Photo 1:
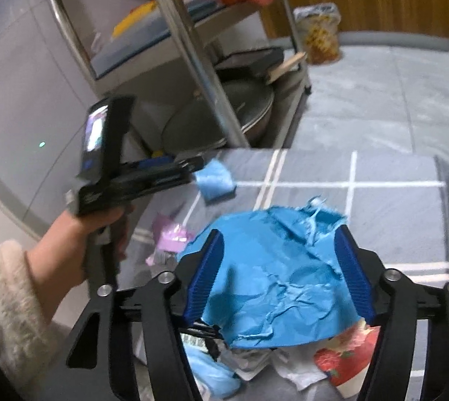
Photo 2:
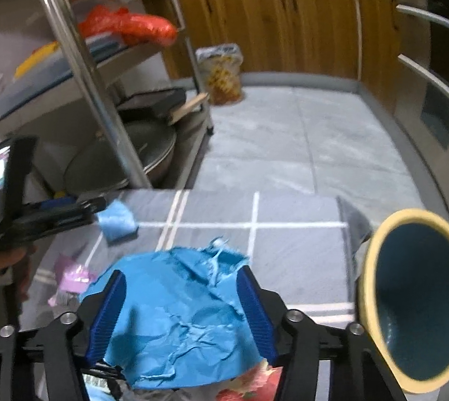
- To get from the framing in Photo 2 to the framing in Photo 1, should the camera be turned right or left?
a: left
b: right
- a
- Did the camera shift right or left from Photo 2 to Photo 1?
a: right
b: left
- b
